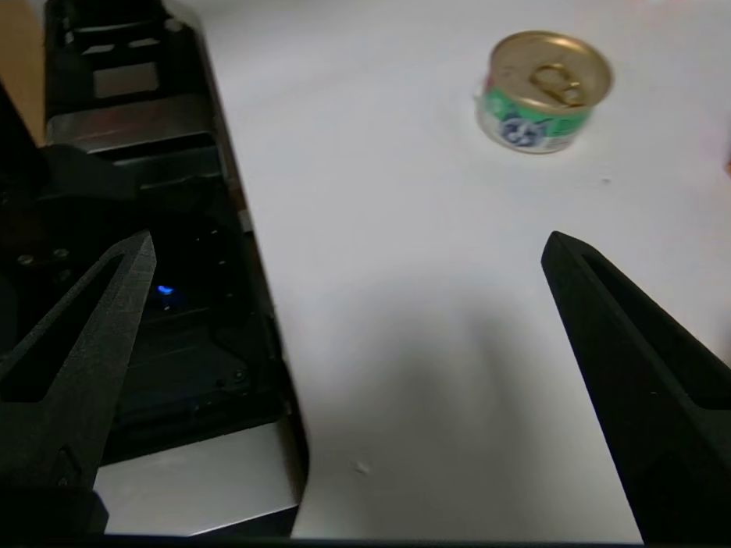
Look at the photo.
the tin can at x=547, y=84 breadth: 5.7 centimetres
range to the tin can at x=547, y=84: 27.3 centimetres
